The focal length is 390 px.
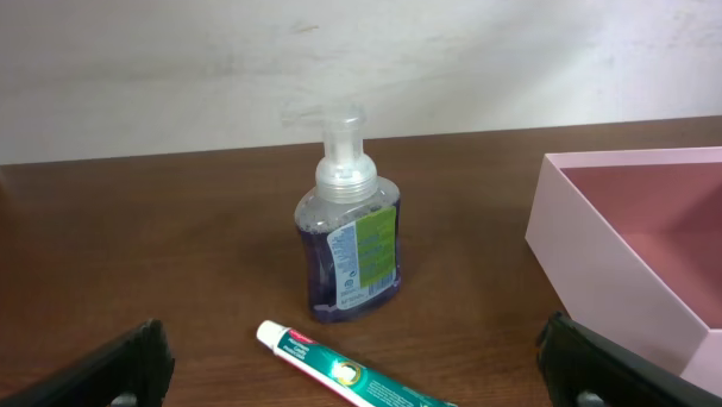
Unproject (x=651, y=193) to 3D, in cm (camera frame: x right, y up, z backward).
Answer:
(26.5, 0.9, -35.0)

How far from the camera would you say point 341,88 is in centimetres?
57.5

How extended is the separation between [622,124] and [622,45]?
0.406 feet

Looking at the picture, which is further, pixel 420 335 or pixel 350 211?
pixel 420 335

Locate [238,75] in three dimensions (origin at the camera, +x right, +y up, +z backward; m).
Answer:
(-0.177, 0.185, -0.555)

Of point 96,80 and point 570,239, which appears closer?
point 570,239

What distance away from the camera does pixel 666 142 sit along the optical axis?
55.5 cm

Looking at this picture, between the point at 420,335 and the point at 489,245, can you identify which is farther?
the point at 489,245

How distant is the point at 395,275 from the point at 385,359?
67mm

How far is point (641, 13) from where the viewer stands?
1.777 feet

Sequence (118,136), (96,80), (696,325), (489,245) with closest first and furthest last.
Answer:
(696,325)
(489,245)
(96,80)
(118,136)

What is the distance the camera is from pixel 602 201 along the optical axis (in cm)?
35.7

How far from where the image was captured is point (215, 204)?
472mm

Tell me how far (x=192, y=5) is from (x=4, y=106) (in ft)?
1.069

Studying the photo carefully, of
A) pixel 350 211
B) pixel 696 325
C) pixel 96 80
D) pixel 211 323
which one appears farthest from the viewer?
pixel 96 80

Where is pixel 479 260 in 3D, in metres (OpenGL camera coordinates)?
(0.111, -0.053, -0.363)

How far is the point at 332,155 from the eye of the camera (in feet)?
0.821

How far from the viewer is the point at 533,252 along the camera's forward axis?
0.367 metres

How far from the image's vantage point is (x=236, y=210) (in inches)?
17.96

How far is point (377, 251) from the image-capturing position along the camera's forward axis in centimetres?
28.4

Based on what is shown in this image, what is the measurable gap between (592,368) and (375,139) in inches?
21.82

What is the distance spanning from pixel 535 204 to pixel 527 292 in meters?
0.083

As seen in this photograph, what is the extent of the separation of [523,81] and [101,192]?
0.622 m
